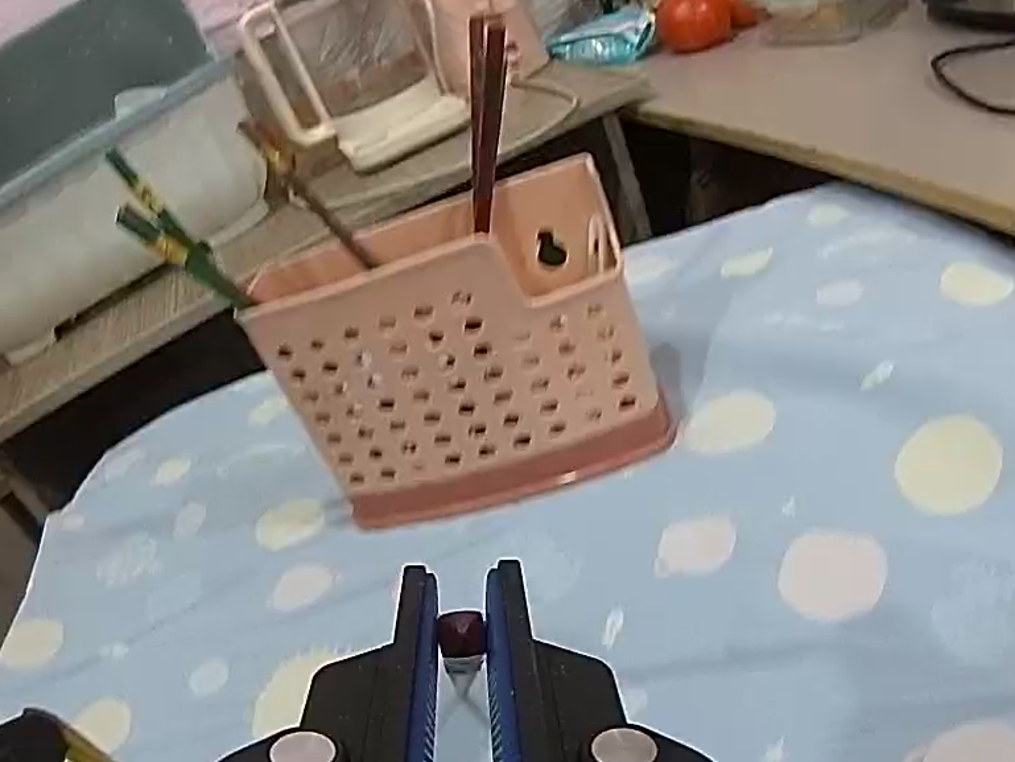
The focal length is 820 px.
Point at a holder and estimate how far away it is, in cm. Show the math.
Pixel: (477, 370)
Endpoints: (297, 414), (630, 300)
Size in pixels = √((630 - 297)² + (414 - 300)²) = 352 px
Real size ≈ 18.0 cm
Distance = focal length × real size / size in pixels = 820 × 18.0 / 352 = 41.9 cm
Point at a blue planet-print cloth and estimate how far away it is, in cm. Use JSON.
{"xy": [954, 550], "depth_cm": 29.2}
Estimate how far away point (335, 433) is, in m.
0.429
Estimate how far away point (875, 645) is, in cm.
27.6
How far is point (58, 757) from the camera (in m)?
0.201
